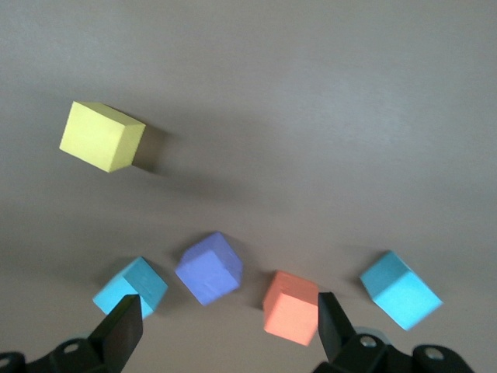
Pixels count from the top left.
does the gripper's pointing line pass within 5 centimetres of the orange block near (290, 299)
No.

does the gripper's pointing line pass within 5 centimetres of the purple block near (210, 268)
No.

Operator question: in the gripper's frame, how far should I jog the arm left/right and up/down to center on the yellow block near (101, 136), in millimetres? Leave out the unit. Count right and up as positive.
(-158, 97)

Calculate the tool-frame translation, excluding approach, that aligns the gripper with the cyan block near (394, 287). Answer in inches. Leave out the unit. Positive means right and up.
(7.5, -3.4)

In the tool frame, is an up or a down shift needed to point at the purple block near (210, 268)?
down

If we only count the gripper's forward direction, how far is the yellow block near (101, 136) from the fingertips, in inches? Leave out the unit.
7.6

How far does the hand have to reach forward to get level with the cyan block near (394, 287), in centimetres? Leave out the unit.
19.3

